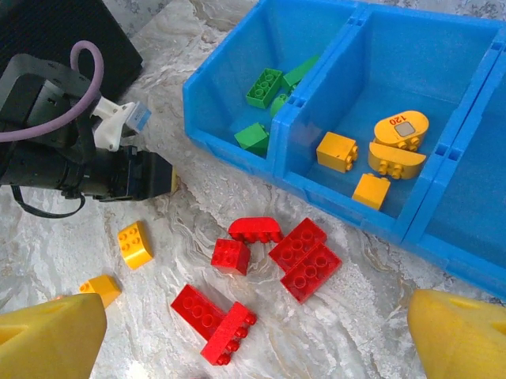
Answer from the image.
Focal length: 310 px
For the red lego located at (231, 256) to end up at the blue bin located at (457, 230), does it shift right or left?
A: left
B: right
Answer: B
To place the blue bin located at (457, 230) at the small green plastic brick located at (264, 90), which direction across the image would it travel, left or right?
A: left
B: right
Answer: A
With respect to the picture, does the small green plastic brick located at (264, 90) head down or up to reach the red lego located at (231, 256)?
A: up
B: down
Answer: B
